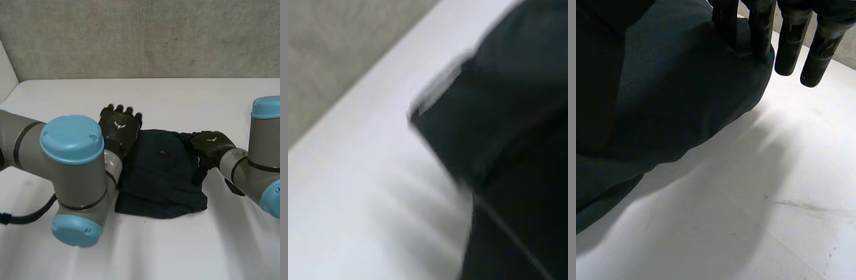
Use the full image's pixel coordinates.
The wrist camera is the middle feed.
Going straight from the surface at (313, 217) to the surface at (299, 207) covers 1.8 inches.
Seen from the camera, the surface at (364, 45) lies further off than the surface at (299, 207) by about 8.9 inches.
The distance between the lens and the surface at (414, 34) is 25.8 inches.
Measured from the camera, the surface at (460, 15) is 22.5 inches away.
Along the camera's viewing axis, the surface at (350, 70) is 26.2 inches out.
